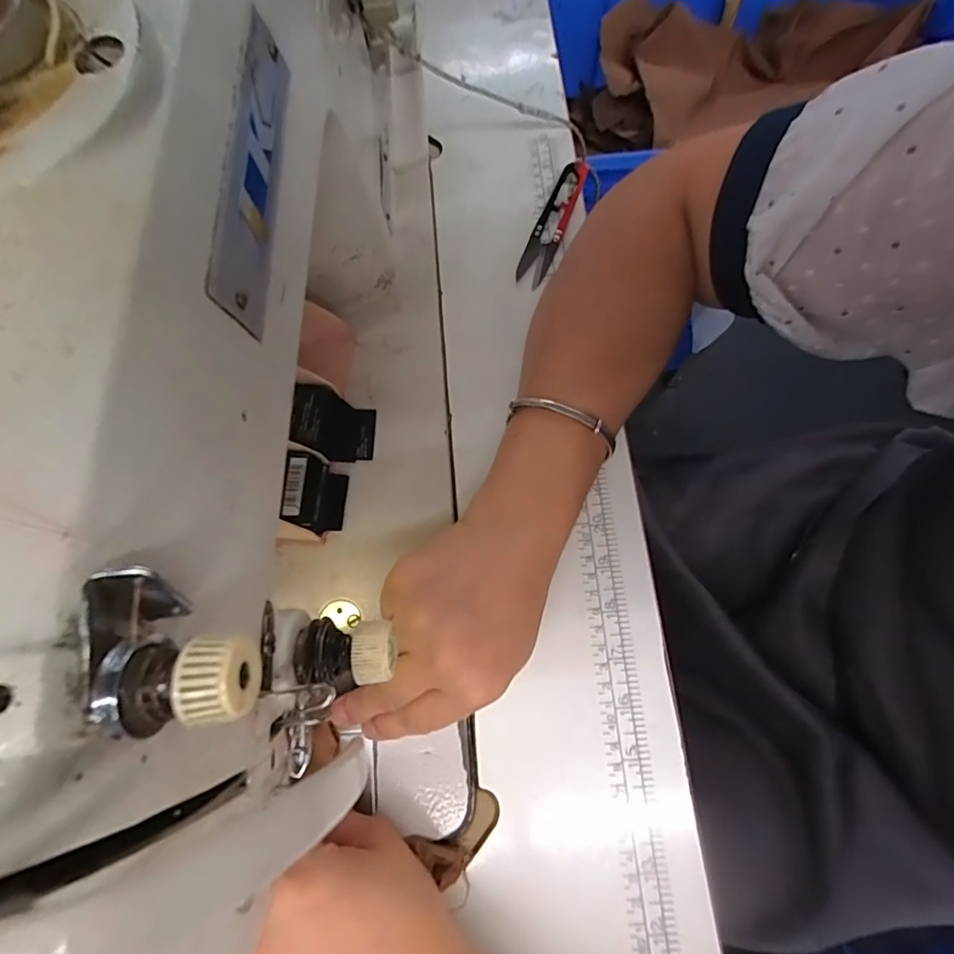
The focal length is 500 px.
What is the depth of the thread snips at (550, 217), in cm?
36.5
